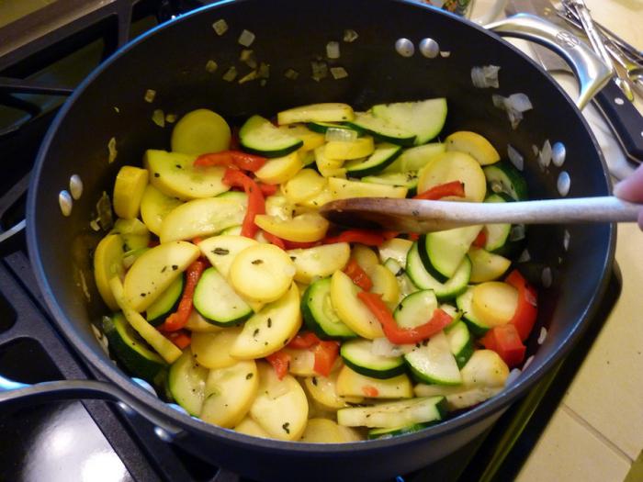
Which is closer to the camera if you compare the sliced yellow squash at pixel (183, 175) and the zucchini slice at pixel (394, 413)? I'd say the zucchini slice.
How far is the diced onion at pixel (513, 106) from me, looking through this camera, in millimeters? 520 mm from the camera.
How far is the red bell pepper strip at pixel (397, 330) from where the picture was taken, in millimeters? It's about 479 mm away.
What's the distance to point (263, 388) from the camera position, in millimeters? Around 474 mm.
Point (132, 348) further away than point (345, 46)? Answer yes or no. No
